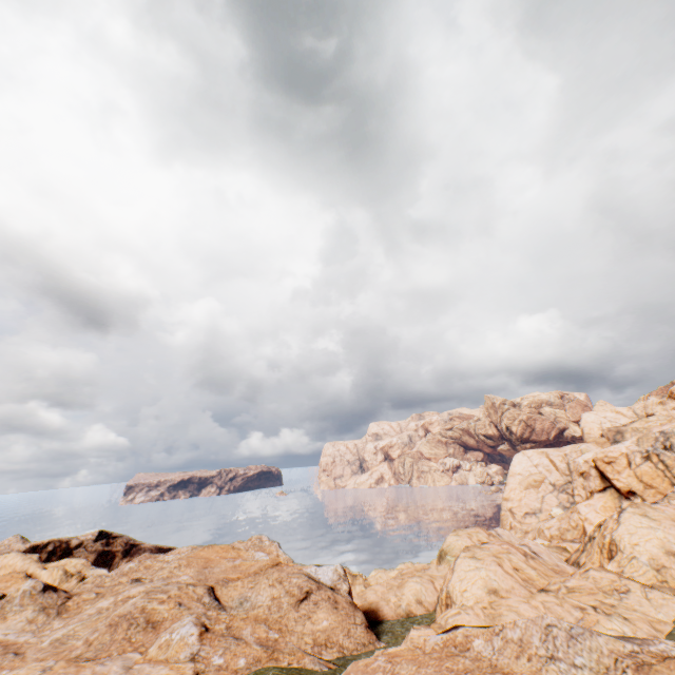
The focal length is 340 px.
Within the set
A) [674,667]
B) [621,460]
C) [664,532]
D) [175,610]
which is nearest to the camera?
[674,667]

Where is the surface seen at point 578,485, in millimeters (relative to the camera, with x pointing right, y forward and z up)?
(51412, 72000, -31612)

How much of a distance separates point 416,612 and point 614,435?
68.1 m

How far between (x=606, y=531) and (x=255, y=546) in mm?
55436

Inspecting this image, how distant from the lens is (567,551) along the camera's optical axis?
46.3 m

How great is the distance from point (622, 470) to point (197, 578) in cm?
7449

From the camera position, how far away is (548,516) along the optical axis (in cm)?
7875

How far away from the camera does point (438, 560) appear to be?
51469 mm

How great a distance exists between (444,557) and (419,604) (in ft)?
50.8

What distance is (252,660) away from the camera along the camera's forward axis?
22.2 metres

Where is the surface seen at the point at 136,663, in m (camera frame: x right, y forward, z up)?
(-12.85, 21.58, -20.87)

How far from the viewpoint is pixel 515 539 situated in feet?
188

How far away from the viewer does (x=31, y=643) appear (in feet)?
89.7

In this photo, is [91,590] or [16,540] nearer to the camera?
[91,590]

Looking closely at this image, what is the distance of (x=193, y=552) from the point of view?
45062mm

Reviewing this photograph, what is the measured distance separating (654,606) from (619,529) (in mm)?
10706

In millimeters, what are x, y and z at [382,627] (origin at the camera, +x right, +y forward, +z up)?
(4358, 32812, -28147)

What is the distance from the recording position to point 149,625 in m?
25.3

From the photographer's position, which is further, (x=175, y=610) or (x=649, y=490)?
(x=649, y=490)

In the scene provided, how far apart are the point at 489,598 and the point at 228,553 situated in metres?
32.8

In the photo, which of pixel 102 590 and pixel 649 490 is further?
pixel 649 490

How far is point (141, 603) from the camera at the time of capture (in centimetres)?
2722

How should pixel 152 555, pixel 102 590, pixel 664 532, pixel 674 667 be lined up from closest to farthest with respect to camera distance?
pixel 674 667 → pixel 664 532 → pixel 102 590 → pixel 152 555
